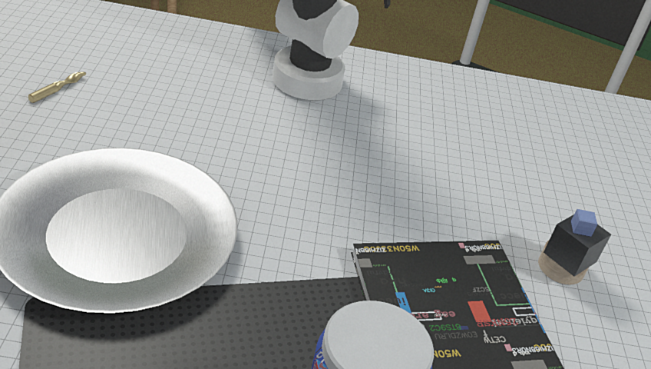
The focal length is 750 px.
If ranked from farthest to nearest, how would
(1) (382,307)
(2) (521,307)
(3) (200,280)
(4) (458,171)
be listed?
(4) (458,171)
(2) (521,307)
(3) (200,280)
(1) (382,307)

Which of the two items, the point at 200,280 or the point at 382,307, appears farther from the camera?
the point at 200,280

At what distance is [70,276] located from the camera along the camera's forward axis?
2.276 feet

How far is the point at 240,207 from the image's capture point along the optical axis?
814mm

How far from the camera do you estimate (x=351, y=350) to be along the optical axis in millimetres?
522

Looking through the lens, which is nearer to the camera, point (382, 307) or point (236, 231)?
point (382, 307)

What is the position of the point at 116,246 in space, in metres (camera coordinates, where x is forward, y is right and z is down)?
(0.734, -0.205, 0.060)

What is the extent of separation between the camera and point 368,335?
0.535 m

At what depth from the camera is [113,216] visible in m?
0.765

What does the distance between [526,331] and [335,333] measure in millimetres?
264

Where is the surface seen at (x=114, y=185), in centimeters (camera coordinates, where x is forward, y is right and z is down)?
(80.0, -22.5, 0.1)

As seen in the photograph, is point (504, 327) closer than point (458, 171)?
Yes

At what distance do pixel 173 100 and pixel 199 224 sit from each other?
242 mm

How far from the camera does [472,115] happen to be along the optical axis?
1033 millimetres

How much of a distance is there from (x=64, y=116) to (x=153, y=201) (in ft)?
0.621

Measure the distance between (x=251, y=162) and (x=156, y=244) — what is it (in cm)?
17.7

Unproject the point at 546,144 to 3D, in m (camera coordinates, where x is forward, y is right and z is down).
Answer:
(1.006, 0.296, -0.054)

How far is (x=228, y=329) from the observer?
2.237 ft

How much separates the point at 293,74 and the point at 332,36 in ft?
0.242

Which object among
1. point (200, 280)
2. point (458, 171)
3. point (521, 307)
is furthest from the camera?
point (458, 171)

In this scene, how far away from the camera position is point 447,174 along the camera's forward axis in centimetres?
91.9

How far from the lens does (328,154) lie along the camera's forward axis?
91.3 cm

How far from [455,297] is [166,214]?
30.7cm
